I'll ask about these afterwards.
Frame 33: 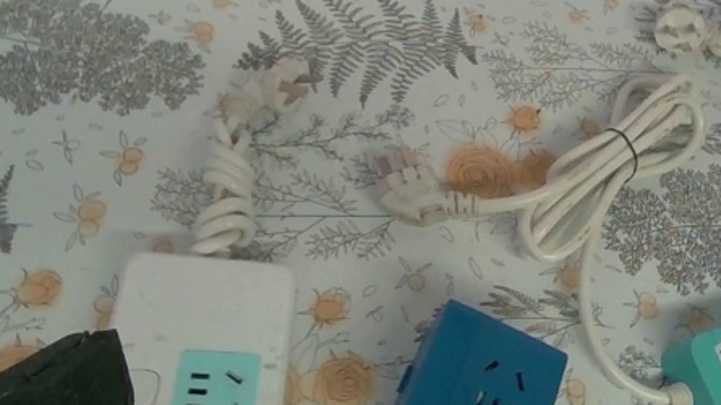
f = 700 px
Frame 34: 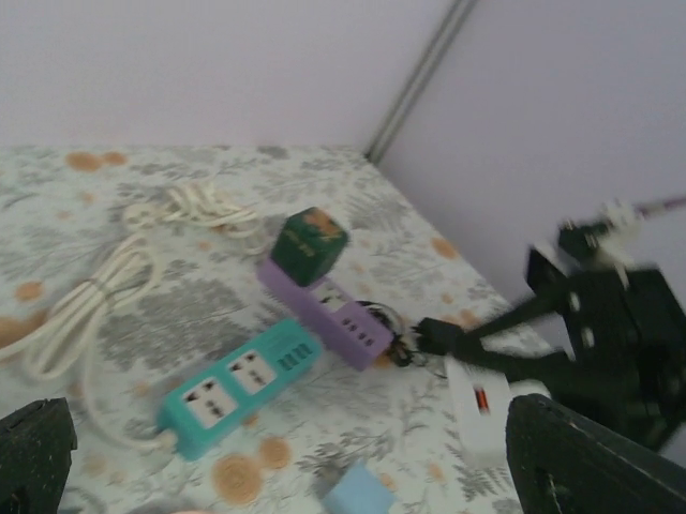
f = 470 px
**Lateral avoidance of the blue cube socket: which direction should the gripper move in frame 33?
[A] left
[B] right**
A

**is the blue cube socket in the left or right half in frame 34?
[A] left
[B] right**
A

